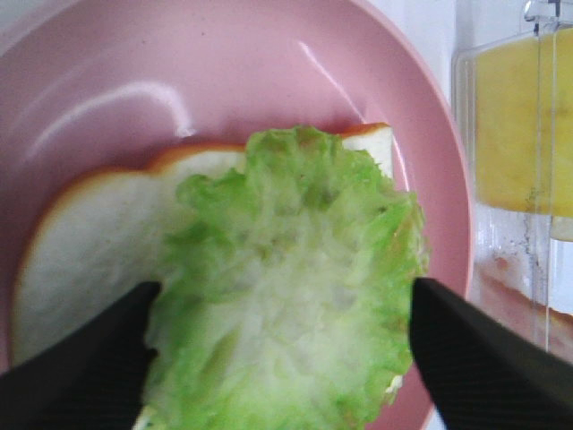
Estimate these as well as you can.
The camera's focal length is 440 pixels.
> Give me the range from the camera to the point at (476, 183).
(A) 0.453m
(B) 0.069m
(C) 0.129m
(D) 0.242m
(D) 0.242m
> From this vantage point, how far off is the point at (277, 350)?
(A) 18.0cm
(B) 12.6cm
(B) 12.6cm
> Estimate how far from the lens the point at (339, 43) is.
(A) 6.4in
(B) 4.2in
(A) 6.4in
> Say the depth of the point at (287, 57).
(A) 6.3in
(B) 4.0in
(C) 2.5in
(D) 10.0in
(A) 6.3in
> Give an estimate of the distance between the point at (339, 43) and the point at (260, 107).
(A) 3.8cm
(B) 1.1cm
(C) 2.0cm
(A) 3.8cm
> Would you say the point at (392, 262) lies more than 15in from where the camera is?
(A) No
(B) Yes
(A) No
